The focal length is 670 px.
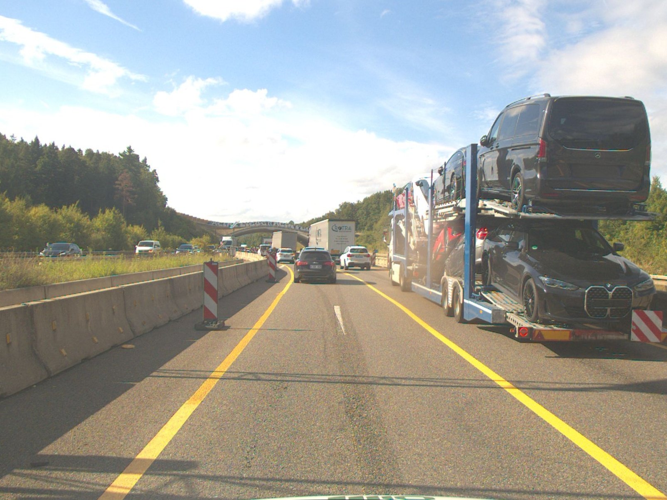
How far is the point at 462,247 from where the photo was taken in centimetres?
1597

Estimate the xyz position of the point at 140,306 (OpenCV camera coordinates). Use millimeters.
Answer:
(-3421, 964, 12018)

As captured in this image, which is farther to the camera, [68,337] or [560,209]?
[560,209]

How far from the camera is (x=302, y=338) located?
1143 cm

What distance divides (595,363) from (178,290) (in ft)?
30.0

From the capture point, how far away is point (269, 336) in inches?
460

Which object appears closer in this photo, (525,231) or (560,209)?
(560,209)

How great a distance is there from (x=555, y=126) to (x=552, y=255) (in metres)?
1.87

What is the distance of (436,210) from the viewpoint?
1783 centimetres

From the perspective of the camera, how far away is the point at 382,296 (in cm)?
2107

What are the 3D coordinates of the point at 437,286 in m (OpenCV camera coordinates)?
(2.67, 0.91, 17.25)

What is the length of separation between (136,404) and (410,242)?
17.3 m

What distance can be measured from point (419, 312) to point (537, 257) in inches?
242

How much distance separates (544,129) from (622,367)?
3501 millimetres

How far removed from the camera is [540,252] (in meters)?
10.7

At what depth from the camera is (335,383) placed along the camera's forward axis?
304 inches

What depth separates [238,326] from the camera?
12.9 meters

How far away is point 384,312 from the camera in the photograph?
53.0 feet

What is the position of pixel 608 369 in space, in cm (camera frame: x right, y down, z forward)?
(360, 149, 875)

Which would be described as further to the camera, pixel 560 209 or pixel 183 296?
pixel 183 296

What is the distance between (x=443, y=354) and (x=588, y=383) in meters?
2.53

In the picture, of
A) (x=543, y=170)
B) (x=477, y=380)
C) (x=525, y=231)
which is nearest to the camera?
(x=477, y=380)

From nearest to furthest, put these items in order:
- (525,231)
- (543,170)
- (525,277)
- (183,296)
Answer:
1. (543,170)
2. (525,277)
3. (525,231)
4. (183,296)
